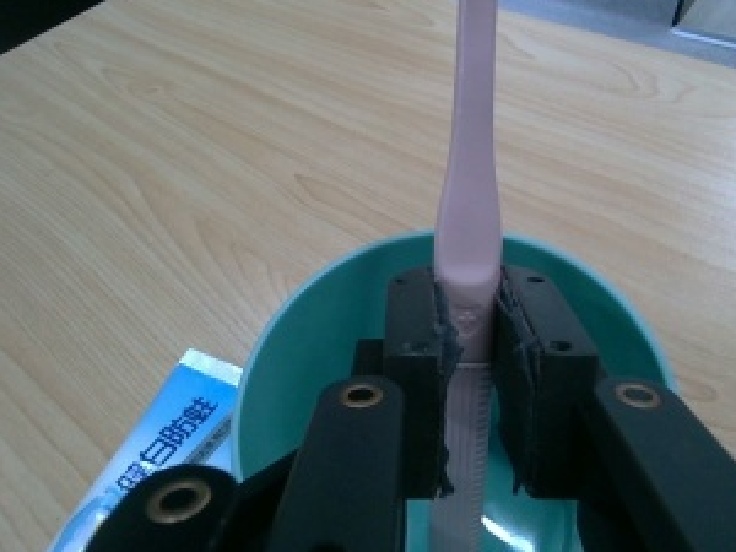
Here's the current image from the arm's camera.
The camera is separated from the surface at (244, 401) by 98 millimeters.
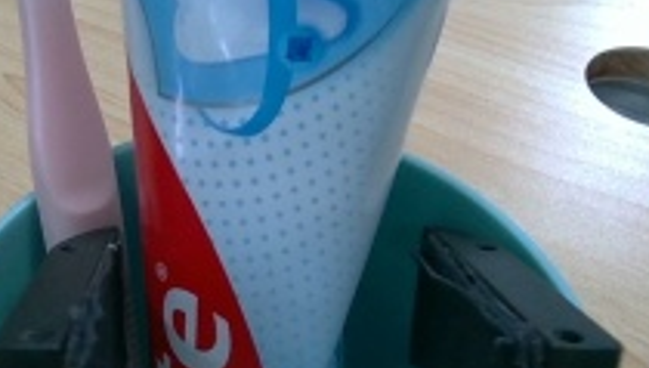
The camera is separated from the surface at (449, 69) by 288 millimeters.
